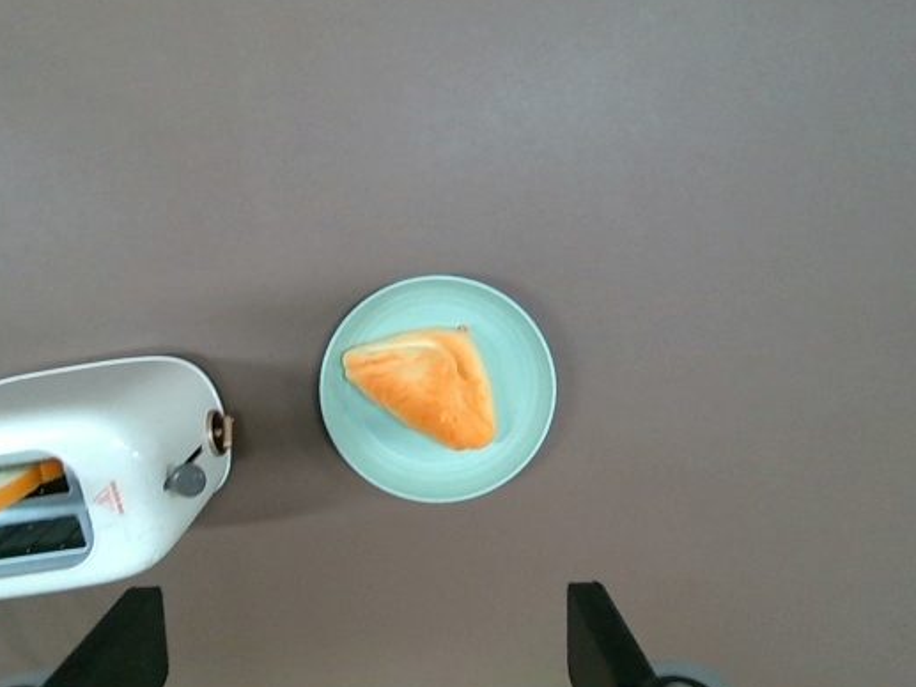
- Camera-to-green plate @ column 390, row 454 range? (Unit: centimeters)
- It's 60 cm away.
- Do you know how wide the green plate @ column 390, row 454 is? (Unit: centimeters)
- Somewhere near 20 cm.
